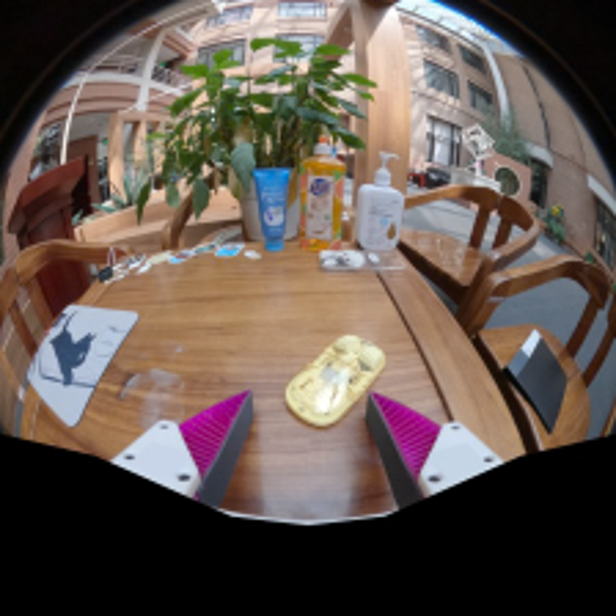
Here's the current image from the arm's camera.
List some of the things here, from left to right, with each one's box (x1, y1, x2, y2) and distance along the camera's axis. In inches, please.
small sticker: [168, 250, 192, 264]; 17.7 in
small sticker: [214, 242, 245, 258]; 18.1 in
blue squeeze tube: [253, 168, 292, 250]; 15.2 in
yellow soap dish: [286, 336, 385, 426]; 7.9 in
orange dish soap bottle: [300, 135, 346, 250]; 14.5 in
clear plastic lid: [314, 135, 333, 154]; 13.7 in
clear plastic tray: [319, 250, 407, 272]; 15.8 in
white pump bottle: [355, 151, 404, 250]; 16.6 in
wooden chair: [399, 184, 542, 308]; 32.0 in

